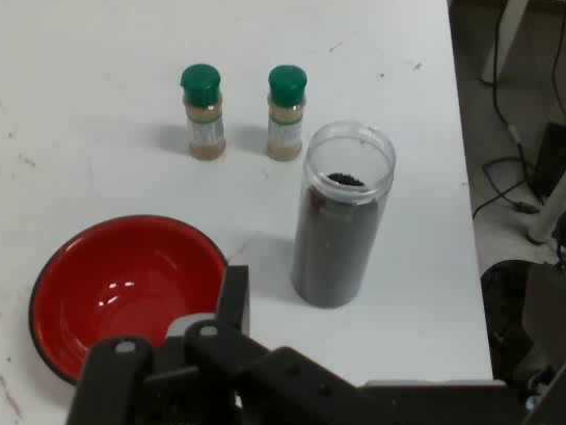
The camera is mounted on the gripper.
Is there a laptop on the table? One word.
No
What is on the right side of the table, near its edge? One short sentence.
It is a tall clear container with dark contents.
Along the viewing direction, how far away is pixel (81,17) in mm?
approximately 765 mm
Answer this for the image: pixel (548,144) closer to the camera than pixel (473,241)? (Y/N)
N
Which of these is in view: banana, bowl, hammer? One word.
Bowl
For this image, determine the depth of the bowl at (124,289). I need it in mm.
approximately 545 mm
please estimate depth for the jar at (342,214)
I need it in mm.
approximately 435 mm
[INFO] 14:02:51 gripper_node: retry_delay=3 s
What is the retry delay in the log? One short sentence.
The retry delay is 3 s.
